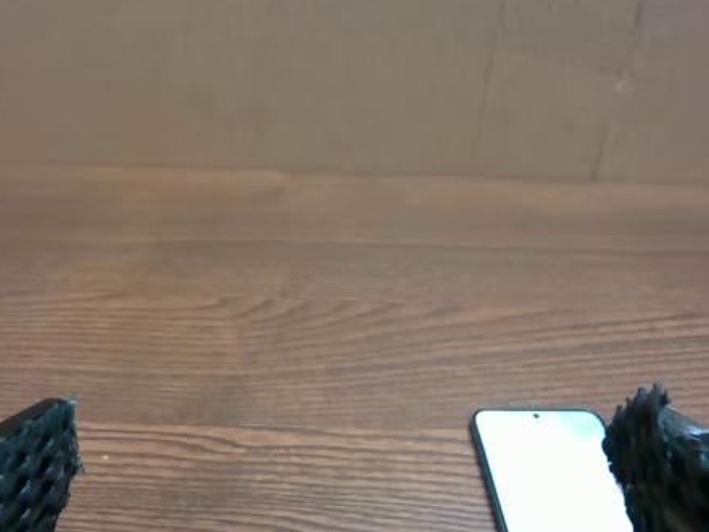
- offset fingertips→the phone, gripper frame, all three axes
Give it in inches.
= right 4.6, then down 6.3, then forward 4.4
